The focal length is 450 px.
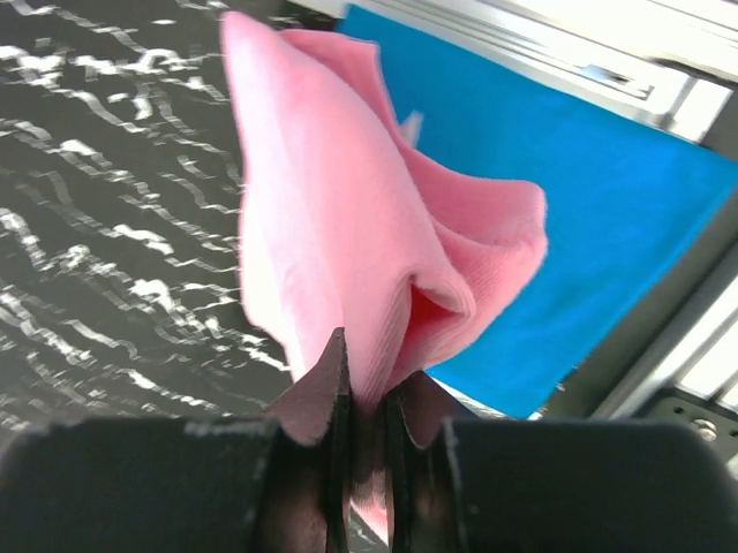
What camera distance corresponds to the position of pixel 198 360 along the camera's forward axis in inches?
16.97

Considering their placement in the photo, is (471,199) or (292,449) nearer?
(292,449)

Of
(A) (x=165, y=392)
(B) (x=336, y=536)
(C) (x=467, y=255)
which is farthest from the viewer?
(A) (x=165, y=392)

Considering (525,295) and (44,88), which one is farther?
(44,88)

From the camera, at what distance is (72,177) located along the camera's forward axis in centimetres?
36.7

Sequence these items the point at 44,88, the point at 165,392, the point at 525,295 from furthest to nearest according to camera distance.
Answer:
the point at 165,392
the point at 44,88
the point at 525,295

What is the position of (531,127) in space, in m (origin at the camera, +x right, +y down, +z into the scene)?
(0.084, -0.083, 0.240)

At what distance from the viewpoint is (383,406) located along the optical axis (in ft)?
0.325

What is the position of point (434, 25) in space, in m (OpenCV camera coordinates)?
(0.033, -0.141, 0.248)

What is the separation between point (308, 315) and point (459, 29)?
17.7cm

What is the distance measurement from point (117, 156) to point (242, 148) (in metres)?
0.112

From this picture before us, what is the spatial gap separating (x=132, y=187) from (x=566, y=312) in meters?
0.333

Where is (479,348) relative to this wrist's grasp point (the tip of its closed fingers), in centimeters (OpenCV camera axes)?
(7.3, 2.6, 15.7)

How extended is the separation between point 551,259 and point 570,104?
0.086 meters

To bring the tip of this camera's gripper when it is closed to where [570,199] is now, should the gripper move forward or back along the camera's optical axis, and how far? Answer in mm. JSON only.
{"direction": "forward", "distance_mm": 100}

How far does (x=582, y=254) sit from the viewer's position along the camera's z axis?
0.258 m

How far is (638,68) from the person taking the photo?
0.785ft

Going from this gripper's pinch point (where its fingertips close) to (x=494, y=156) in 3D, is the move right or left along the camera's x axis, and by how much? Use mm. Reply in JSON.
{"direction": "right", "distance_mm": 69}

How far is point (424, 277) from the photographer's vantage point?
0.321ft

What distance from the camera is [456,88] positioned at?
0.244m

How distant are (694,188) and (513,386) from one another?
0.540ft

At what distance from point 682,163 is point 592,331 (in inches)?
4.20

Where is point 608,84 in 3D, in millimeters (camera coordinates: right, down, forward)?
(128, -107, 243)

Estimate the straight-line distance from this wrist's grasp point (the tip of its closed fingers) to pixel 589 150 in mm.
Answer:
171

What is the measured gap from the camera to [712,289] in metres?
0.281

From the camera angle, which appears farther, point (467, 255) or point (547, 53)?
point (547, 53)

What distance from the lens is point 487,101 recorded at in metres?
0.242
